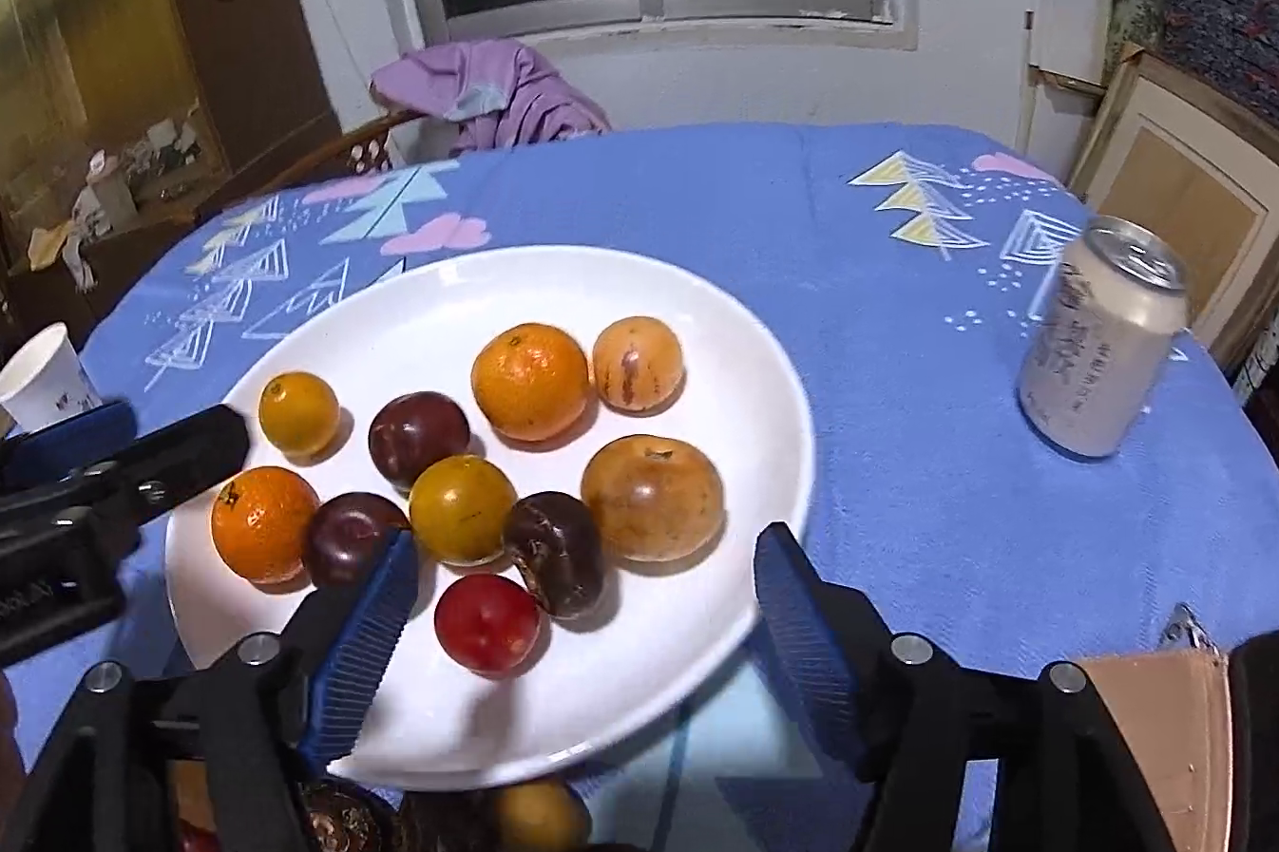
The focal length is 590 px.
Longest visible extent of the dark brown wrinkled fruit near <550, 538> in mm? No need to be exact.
37mm.

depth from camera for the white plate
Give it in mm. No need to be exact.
154mm.

